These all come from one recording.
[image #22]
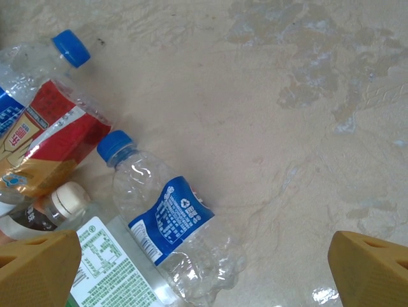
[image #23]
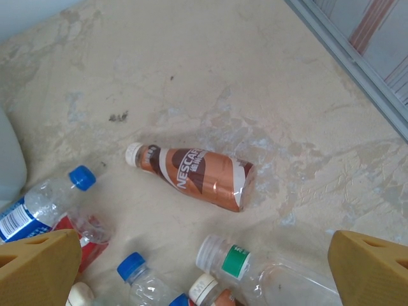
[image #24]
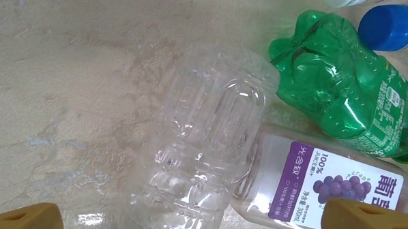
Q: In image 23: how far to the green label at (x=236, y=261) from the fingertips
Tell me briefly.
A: 0.182 m.
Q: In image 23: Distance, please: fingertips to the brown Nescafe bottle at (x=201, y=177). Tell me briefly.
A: It measures 0.175 m.
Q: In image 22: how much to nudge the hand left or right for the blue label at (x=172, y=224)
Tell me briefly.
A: Roughly 0.023 m to the left.
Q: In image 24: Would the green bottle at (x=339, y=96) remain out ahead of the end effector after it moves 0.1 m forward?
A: no
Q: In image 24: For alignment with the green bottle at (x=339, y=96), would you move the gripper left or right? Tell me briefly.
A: Looks like right.
